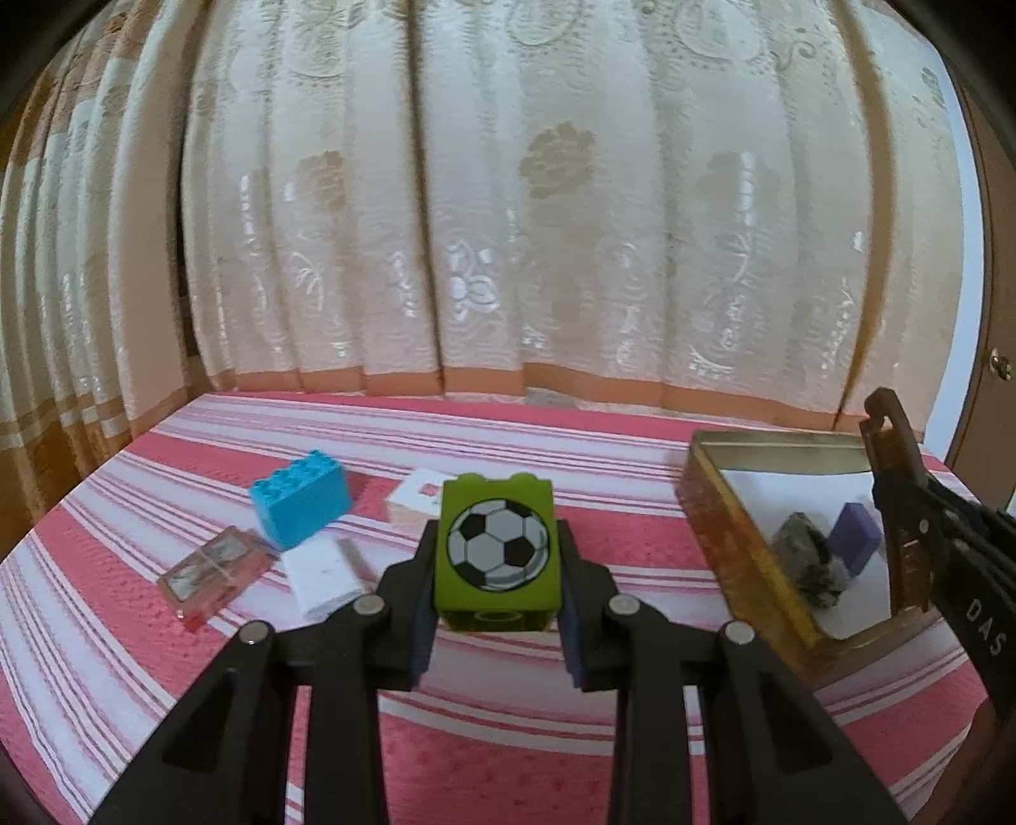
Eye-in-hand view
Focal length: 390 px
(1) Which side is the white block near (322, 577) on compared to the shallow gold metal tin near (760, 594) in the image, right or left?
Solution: left
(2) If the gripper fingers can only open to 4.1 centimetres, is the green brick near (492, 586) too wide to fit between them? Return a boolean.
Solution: false
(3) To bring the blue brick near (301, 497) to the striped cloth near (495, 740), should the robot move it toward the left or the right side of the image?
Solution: right
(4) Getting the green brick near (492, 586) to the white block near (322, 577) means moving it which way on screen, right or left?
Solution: left
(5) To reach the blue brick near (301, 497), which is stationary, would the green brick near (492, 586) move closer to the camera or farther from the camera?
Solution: farther
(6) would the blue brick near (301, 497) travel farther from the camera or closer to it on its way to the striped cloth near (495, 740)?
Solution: closer
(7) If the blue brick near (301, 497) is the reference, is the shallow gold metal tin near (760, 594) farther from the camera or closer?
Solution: closer
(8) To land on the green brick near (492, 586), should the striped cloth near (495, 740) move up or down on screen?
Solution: up
